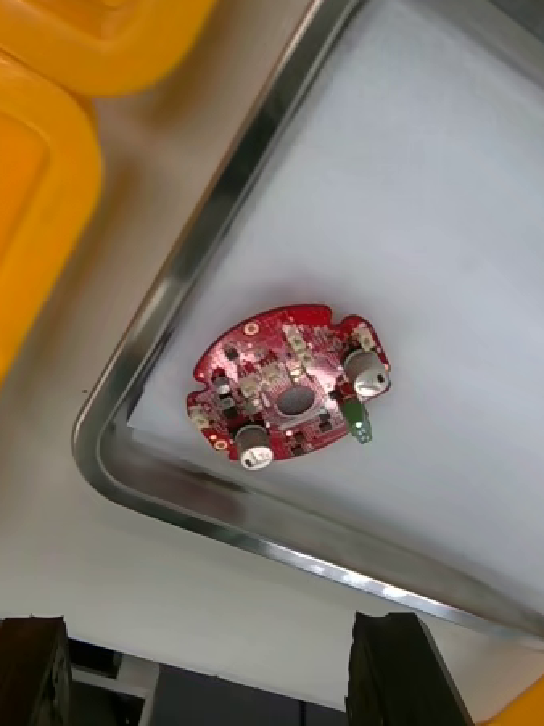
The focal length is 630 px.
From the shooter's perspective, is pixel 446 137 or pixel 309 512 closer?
pixel 446 137

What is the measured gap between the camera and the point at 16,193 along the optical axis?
9.36 inches

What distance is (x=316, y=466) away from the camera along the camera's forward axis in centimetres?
33.1

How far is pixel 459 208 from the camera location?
0.886ft

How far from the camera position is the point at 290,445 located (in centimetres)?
31.7

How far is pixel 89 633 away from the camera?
381 millimetres

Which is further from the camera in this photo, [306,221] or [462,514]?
[462,514]

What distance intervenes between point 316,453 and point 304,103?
0.170 metres

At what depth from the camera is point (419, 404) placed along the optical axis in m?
0.321

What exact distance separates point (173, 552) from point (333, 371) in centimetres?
14.8

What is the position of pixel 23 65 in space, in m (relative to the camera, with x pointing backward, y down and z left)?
(-0.160, -0.079, 0.066)

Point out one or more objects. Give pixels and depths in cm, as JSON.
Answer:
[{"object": "board", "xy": [284, 385], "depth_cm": 28.9}]

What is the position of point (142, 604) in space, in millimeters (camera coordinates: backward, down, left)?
(-374, 143, 77)

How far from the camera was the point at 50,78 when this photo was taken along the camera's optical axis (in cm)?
16.2

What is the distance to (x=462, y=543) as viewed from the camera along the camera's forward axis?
0.379m

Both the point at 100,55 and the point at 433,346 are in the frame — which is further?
the point at 433,346

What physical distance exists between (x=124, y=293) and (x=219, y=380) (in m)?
0.056

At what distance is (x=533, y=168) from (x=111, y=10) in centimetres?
17.8
